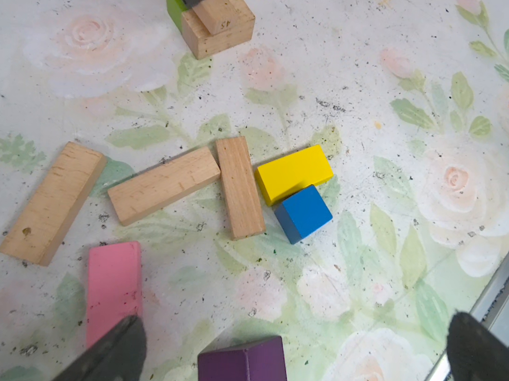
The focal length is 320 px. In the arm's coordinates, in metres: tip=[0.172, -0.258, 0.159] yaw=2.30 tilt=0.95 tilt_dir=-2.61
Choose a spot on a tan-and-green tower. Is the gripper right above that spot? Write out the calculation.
Tan-and-green tower: at (217, 32)
Spot straight below the gripper: (242, 327)
Offset right in the image ≈ -0.040 m
Offset up in the image ≈ 0.214 m
Image right, in the arm's axes = (cos(yaw), sin(yaw)) = (cos(2.30), sin(2.30)) = (-0.666, 0.746)
Image up, in the arm's axes = (-sin(yaw), cos(yaw)) = (-0.746, -0.666)
Move = offset right * image right + offset up * image up = -0.040 * (-0.666, 0.746) + 0.214 * (-0.746, -0.666) = (-0.133, -0.172) m
New position = tip + move = (0.172, -0.258) + (-0.133, -0.172) = (0.039, -0.430) m
Length of the move = sqrt((-0.133)^2 + (-0.172)^2) = 0.217 m
Lined up (within 0.02 m)? 0.217 >= 0.02, so no
